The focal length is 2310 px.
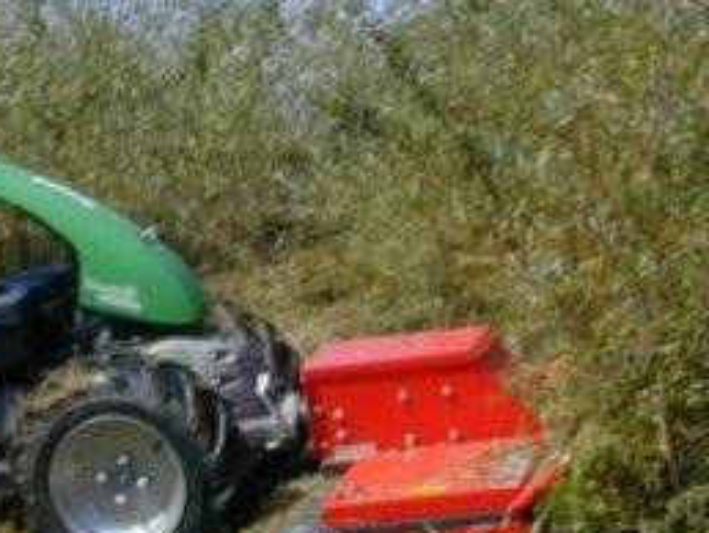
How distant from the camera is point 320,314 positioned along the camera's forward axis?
8.34 meters

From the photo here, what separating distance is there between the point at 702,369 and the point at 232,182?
3844 millimetres

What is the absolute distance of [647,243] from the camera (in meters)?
5.74

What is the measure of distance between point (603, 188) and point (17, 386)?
1.68 m

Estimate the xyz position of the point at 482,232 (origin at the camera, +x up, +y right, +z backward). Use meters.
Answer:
(0.10, 0.38, -6.85)

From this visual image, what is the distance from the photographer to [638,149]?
19.4 ft

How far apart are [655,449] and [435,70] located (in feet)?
9.46

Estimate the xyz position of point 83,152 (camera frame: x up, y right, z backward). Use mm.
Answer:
(439, -1040, -8838)

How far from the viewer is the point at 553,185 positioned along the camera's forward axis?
592 cm

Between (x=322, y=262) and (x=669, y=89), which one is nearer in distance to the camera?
(x=669, y=89)

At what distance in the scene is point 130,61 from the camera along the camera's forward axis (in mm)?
9298

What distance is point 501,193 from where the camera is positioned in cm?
668

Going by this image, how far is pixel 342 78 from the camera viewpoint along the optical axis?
935cm

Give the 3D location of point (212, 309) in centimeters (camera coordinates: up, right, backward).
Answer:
(-12, -39, -635)

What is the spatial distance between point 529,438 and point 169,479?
93 cm

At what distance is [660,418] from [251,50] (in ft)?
14.5

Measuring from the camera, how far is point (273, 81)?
9.59 m

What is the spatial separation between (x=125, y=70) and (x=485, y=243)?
3.01 meters

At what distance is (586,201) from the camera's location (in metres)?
5.85

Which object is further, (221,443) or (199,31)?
(199,31)

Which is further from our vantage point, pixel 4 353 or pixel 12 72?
pixel 12 72
